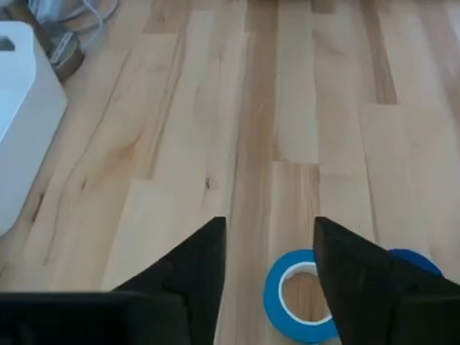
- What is the lateral distance, with direction, from the gripper tips to the tape roll near x=287, y=264 in cm?
= 2 to the right
- Forward distance along the tool axis, fingertips to the tape roll near x=287, y=264 in cm? Just the number.
= 9
- In this wrist-cam shot, should you move up or down to point straight at the tape roll near x=287, y=264?
= down
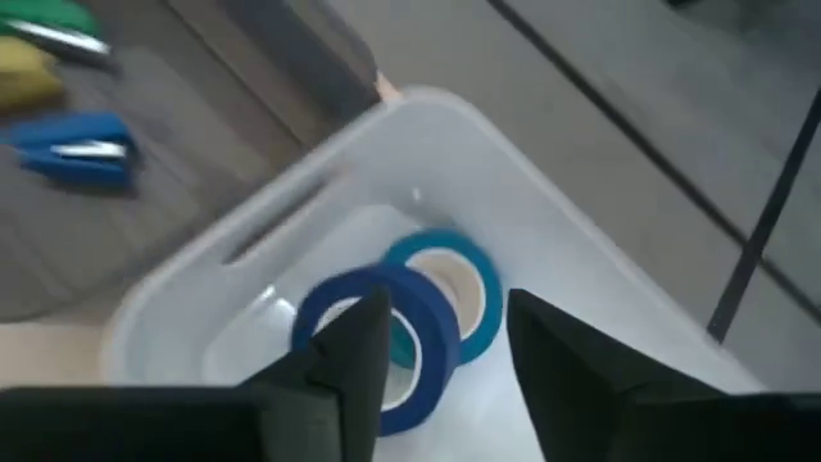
- Forward distance along the tool axis, fingertips to the white bin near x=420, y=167 in cm? Just the number.
= 9
- In this wrist-cam shot, should you move up or down to point straight at the white bin?
= up
